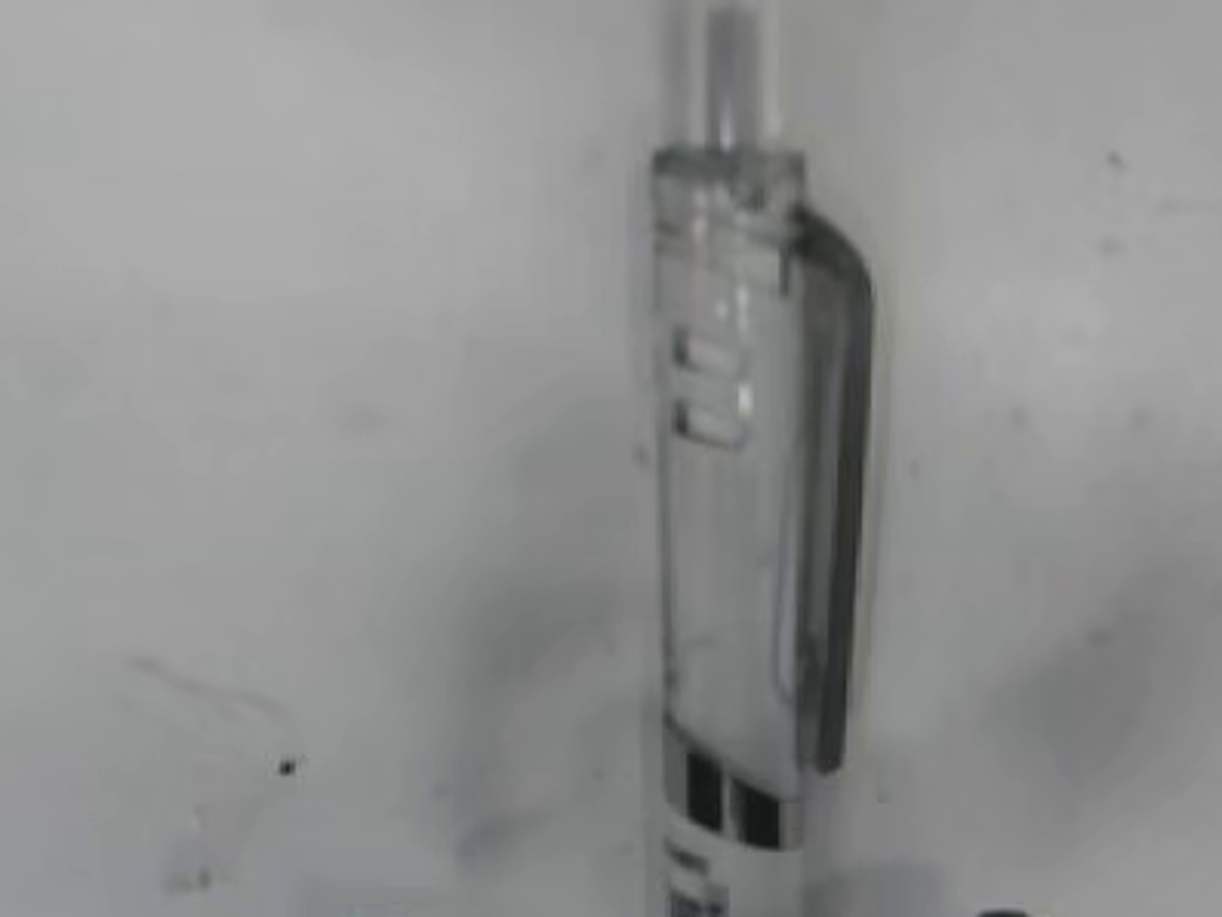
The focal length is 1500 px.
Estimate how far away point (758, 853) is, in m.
0.120
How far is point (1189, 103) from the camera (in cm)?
10.6
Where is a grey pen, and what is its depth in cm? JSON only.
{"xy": [758, 287], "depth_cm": 10.3}
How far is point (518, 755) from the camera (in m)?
0.127
